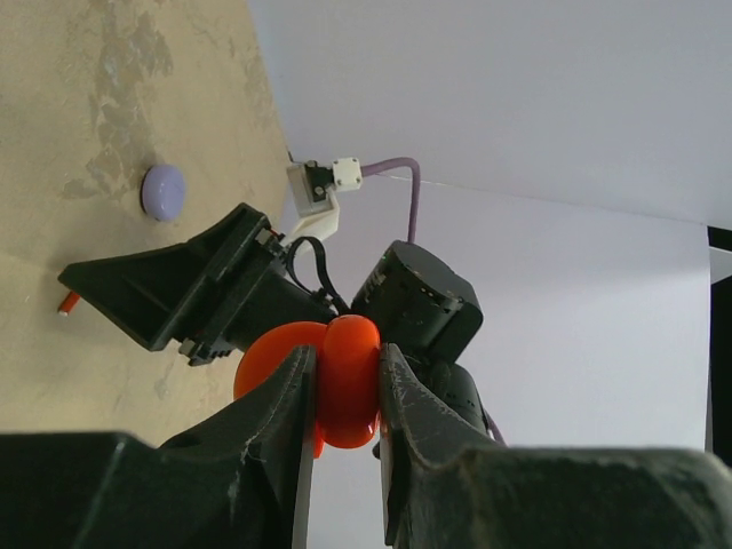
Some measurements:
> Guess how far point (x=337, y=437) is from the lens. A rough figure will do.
About 14 cm.
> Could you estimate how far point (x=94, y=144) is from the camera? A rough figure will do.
The camera is 30 cm from point (x=94, y=144).
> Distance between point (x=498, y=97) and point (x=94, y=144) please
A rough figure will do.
Roughly 57 cm.
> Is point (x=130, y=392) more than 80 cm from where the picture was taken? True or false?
False
